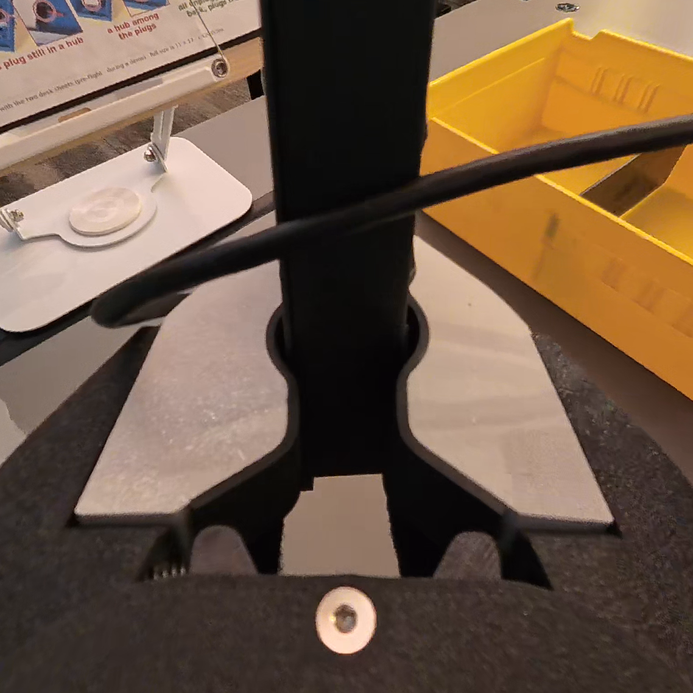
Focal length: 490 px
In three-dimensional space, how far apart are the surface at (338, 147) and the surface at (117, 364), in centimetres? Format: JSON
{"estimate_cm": 5.4}
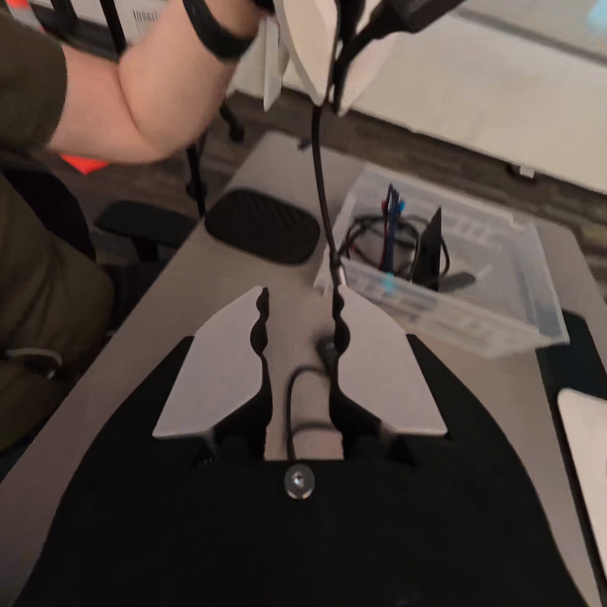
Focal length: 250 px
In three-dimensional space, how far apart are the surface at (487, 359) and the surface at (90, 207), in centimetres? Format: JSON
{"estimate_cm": 173.6}
